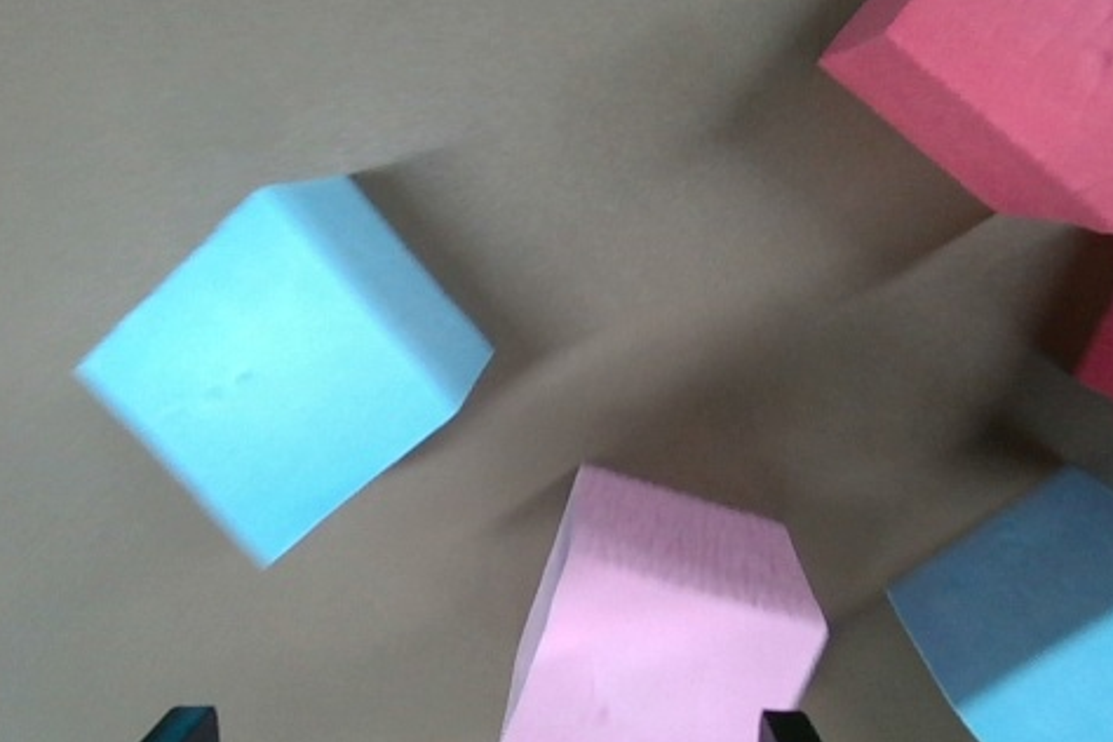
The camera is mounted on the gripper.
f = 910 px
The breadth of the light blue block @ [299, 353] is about 79 mm.
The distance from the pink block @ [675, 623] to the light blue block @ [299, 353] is 100 mm.
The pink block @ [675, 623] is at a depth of 202 mm.
